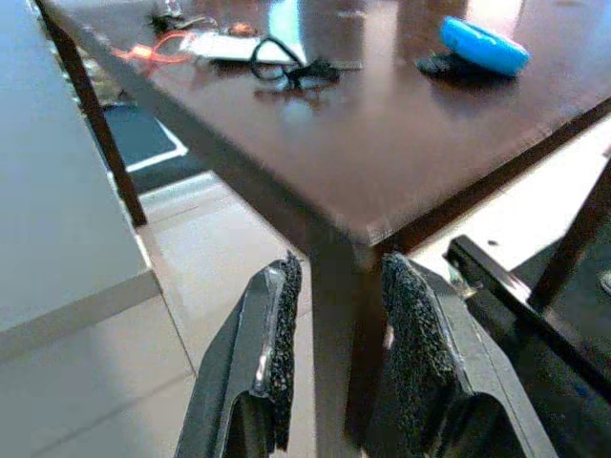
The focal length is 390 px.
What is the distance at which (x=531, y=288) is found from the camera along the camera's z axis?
34.76 inches

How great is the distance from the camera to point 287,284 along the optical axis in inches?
3.81

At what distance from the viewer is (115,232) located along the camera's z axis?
879 mm

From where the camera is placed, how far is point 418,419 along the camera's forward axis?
78mm

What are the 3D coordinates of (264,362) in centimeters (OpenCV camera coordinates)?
(-0.8, 2.6, 7.3)

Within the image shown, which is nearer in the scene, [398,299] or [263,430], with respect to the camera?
[263,430]

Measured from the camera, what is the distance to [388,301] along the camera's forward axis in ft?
0.354

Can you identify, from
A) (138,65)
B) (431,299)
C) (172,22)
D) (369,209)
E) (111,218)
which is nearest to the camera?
(431,299)

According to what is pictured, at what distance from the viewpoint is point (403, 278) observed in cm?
9.7

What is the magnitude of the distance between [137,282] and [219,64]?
0.726 meters

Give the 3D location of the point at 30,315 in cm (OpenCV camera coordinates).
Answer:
(-60.8, 20.8, 84.8)

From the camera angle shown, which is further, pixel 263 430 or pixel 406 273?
pixel 406 273

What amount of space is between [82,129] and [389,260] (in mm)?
860

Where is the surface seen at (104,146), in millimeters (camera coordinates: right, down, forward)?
(-526, -196, 1008)

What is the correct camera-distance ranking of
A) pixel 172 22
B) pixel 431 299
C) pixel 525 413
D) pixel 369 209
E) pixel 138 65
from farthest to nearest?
pixel 172 22
pixel 138 65
pixel 369 209
pixel 431 299
pixel 525 413

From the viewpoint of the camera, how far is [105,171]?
844mm

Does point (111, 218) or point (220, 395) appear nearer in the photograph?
point (220, 395)

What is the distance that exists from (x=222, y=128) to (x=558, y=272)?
0.825 meters

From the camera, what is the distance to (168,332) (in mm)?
1019

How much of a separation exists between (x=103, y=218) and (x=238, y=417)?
908 mm

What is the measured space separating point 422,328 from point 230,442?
0.139ft

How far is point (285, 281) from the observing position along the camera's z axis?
97 mm
